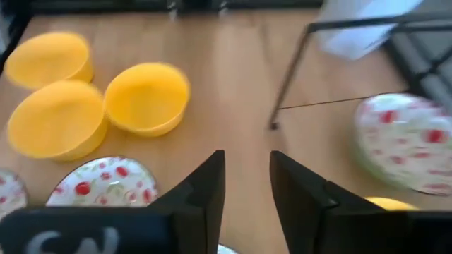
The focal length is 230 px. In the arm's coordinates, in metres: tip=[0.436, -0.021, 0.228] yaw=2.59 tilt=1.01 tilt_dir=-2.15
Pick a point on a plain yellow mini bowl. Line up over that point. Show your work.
Plain yellow mini bowl: pixel (51, 59)
Where the gripper would land: (226, 247)
Error right in the picture ≈ -0.302 m
Error up in the picture ≈ 0.277 m
Picture right, in the arm's axes = (cos(yaw), sin(yaw)) = (cos(2.59), sin(2.59)) = (-0.852, 0.524)
Picture up, in the arm's axes = (-sin(yaw), cos(yaw)) = (-0.524, -0.852)
Move = error right * picture right + error up * picture up = -0.302 * (-0.852, 0.524) + 0.277 * (-0.524, -0.852) = (0.112, -0.394) m
New position = tip + move = (0.436, -0.021) + (0.112, -0.394) = (0.548, -0.415) m
Length of the move = sqrt(0.112^2 + (-0.394)^2) = 0.410 m
Lined up to begin with (within 0.02 m)? 0.410 >= 0.02, so no
